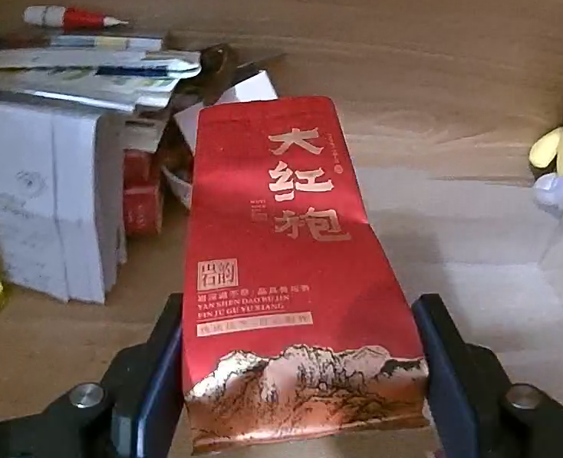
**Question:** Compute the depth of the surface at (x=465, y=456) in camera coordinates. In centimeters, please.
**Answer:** Close to 7.0 cm.

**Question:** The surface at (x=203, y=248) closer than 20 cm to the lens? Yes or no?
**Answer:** yes

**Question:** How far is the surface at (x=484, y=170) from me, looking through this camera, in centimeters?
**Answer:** Approximately 47.7 cm.

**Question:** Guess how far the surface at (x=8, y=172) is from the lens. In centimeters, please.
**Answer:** The surface at (x=8, y=172) sits about 23.3 cm away.

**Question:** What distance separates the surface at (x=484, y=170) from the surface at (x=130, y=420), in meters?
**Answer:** Around 0.482 m.

